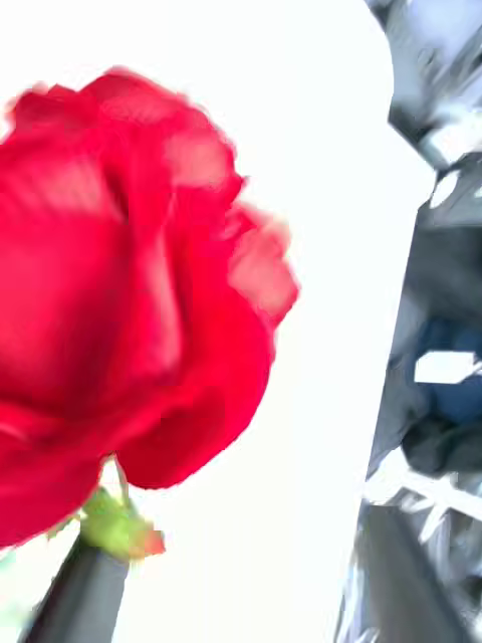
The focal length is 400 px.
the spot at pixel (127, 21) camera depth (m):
0.202
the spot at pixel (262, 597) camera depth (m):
0.239
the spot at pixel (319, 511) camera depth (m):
0.220
